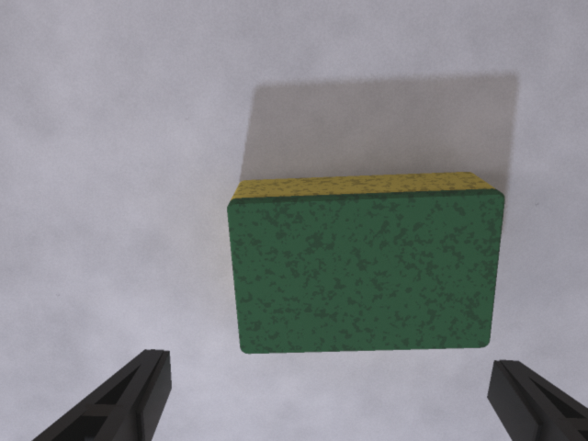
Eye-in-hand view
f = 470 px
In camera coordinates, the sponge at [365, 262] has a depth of 0.18 m.
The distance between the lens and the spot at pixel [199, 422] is 0.26 m.
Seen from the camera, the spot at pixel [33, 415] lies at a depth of 0.26 m.
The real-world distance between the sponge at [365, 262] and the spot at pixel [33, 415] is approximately 0.21 m.
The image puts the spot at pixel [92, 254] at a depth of 0.22 m.
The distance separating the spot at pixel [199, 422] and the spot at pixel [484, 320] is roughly 0.16 m.
